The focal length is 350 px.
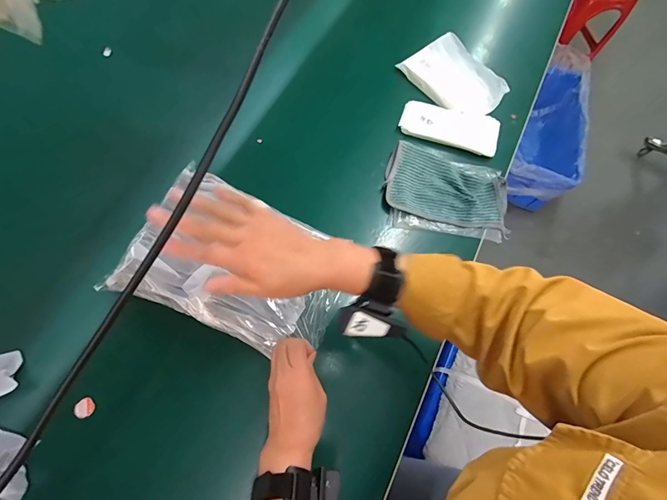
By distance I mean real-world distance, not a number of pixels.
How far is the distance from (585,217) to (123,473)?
1956mm

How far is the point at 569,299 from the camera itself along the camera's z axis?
31.1 cm

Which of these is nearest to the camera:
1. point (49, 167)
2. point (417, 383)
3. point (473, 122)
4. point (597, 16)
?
point (417, 383)

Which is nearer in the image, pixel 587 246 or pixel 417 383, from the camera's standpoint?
pixel 417 383

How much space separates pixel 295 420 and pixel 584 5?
202.3 centimetres

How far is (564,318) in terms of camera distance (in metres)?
0.287

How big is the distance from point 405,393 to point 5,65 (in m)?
0.801

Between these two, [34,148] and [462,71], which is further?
[462,71]

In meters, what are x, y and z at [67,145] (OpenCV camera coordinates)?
(-0.459, -0.181, 0.601)

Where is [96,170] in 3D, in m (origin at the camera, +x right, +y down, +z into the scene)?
(-0.428, -0.143, 0.627)

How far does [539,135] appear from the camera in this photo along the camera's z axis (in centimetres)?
176.8

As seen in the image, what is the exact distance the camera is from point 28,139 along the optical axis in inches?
22.24

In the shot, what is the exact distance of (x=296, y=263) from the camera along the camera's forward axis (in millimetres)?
337

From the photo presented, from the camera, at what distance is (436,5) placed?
1.061 m

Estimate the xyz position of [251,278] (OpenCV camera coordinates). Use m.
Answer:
(-0.078, 0.028, 0.331)

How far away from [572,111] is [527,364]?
5.630 feet

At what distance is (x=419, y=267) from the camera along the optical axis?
0.359m

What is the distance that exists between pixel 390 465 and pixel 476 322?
28.7cm

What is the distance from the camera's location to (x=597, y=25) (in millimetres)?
1638

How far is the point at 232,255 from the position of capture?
0.328 metres

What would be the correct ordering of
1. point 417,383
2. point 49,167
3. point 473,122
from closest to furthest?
point 417,383 < point 49,167 < point 473,122

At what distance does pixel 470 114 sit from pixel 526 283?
450 mm

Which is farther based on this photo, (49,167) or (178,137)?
(178,137)
